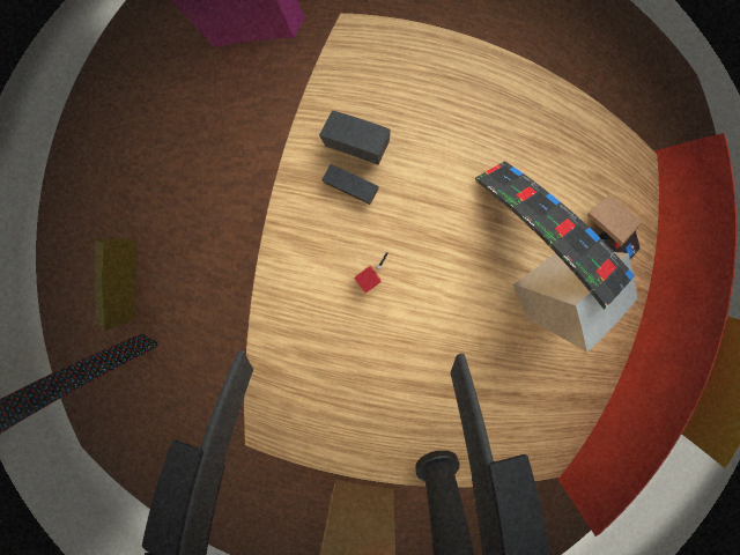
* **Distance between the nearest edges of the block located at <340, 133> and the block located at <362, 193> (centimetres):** 2.8
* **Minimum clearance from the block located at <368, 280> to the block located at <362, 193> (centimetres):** 8.7
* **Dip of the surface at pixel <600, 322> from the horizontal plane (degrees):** 0
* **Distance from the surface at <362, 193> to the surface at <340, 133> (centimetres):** 9.0
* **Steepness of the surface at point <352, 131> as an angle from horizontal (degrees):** 0
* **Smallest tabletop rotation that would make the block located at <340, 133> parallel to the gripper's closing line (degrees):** 23
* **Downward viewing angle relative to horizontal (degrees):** 82
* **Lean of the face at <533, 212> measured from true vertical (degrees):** 48
